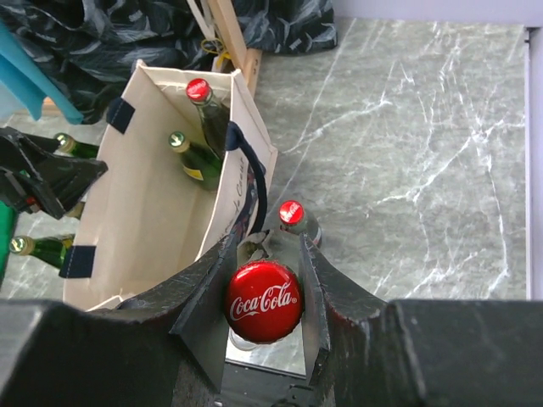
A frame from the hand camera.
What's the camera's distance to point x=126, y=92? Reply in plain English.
In camera coordinates, point x=126, y=92 has a depth of 42.2 centimetres.
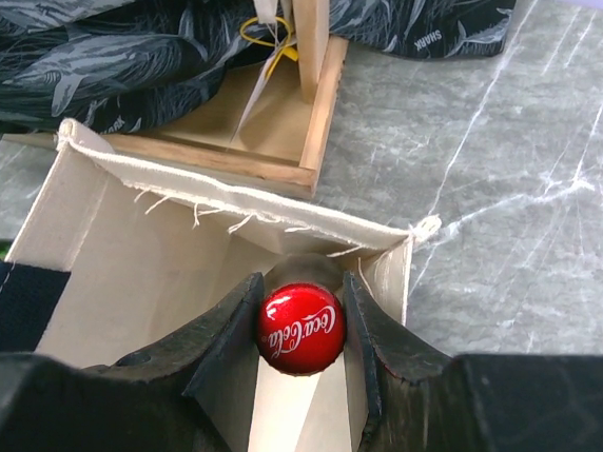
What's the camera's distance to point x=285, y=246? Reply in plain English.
In camera coordinates, point x=285, y=246 has a depth of 21.1 centimetres.
